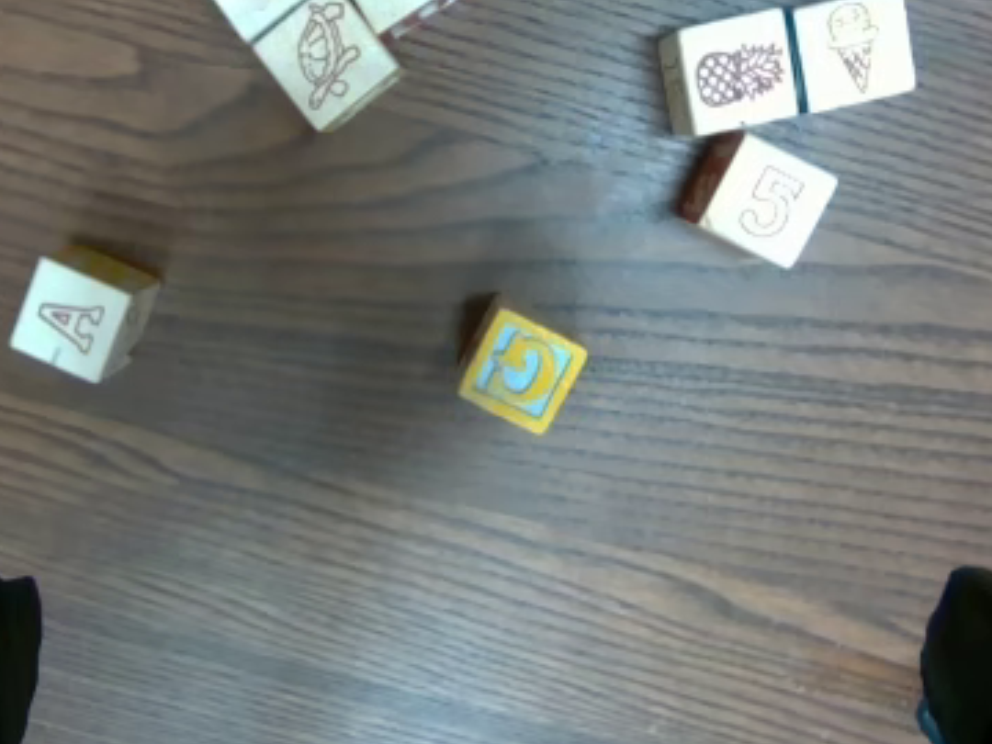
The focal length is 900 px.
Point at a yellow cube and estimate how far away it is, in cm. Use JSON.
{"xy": [527, 359], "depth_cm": 26.5}
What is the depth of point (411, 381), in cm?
29.8
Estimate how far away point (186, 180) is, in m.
0.289
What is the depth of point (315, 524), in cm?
30.8
